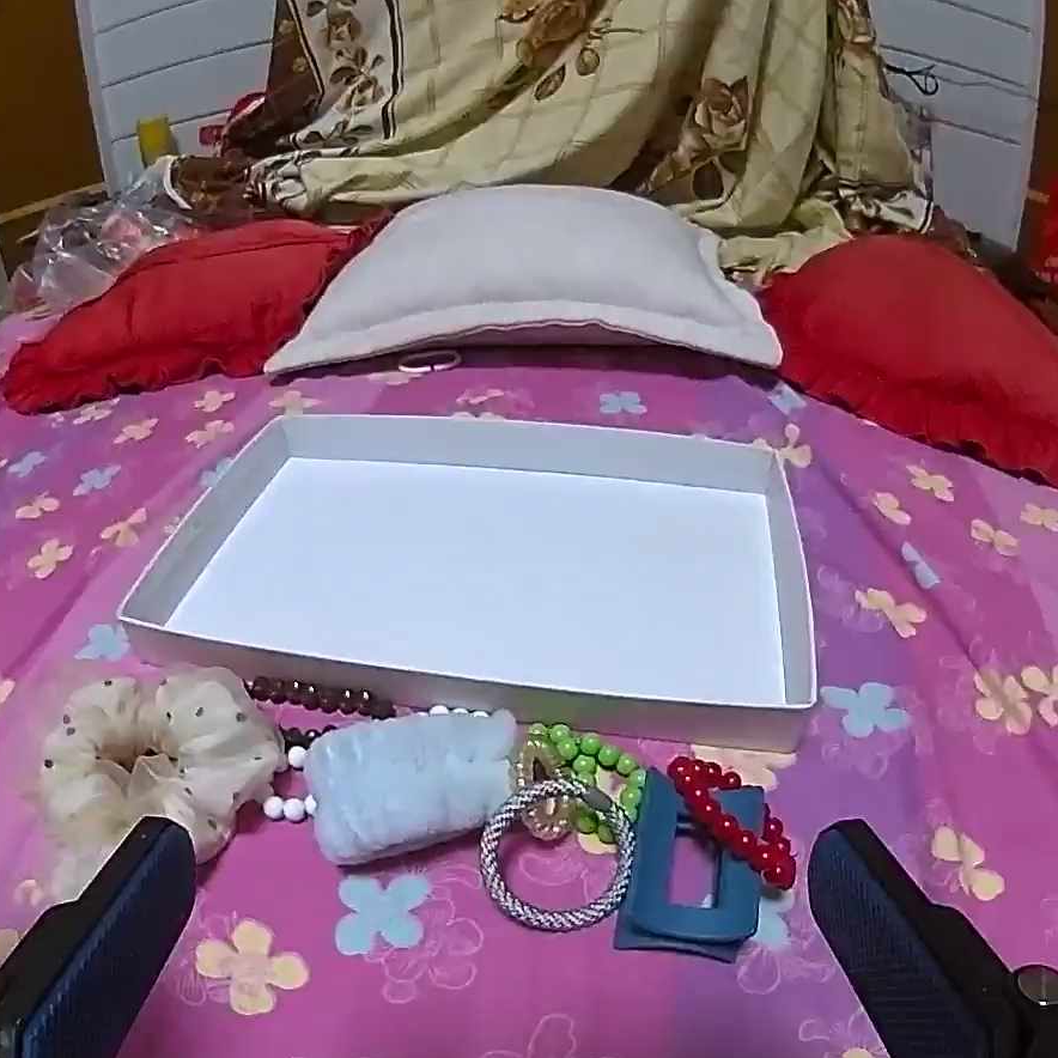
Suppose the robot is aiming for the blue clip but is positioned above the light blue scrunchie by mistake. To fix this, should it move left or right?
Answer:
right
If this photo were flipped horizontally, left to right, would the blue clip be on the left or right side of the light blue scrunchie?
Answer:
left
